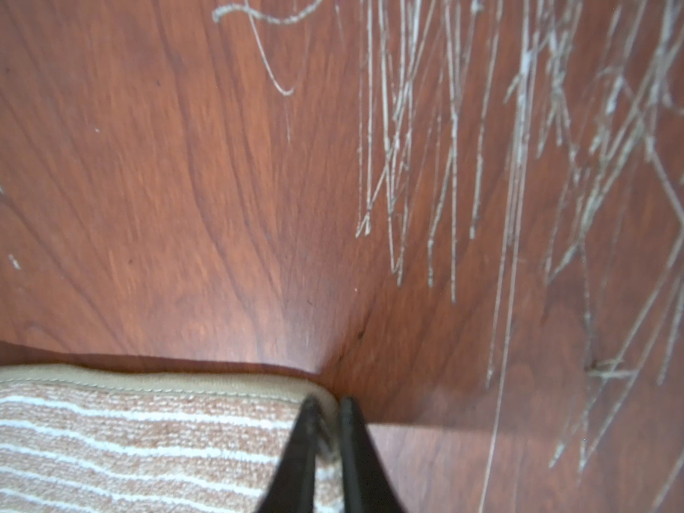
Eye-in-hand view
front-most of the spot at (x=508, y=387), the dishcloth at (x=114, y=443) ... the spot at (x=508, y=387)
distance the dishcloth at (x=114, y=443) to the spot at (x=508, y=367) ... 154mm
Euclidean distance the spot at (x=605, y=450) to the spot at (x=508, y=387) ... 31mm
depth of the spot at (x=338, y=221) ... 84mm
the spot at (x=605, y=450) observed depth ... 85mm
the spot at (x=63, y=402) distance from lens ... 118mm
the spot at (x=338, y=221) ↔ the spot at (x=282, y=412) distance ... 65mm
